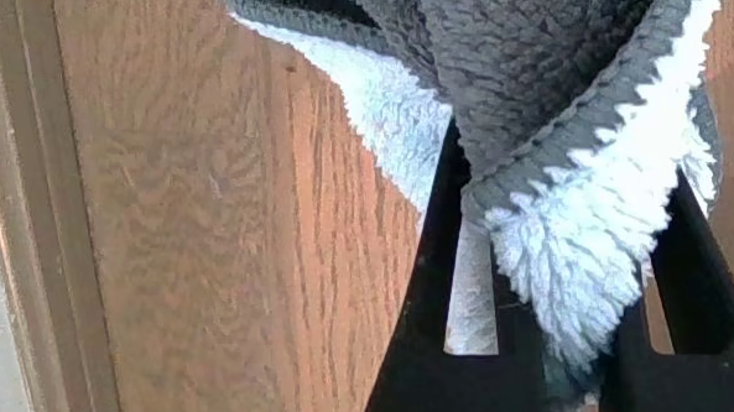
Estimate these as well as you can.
- Is the point at (x=78, y=53) less than 0.21 m out from the lens?
- No
- is the point at (x=248, y=171) further away than 0.4 m from cam
- Yes
- Find the distance between the point at (x=406, y=215) and the camera.
- Maybe 0.527 m.
- What's the spatial distance between the point at (x=248, y=171) and the point at (x=126, y=365)?
- Close to 0.189 m.
